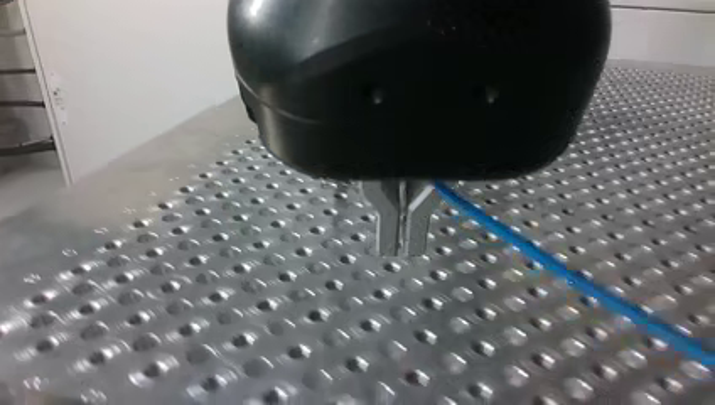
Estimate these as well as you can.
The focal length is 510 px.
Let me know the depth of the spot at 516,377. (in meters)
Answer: The camera is 0.167 meters from the spot at 516,377.
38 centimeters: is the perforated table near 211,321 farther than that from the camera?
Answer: No
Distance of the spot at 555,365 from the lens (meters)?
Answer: Estimated at 0.172 meters.
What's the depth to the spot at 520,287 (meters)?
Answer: Roughly 0.211 meters.
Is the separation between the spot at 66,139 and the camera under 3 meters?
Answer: Yes
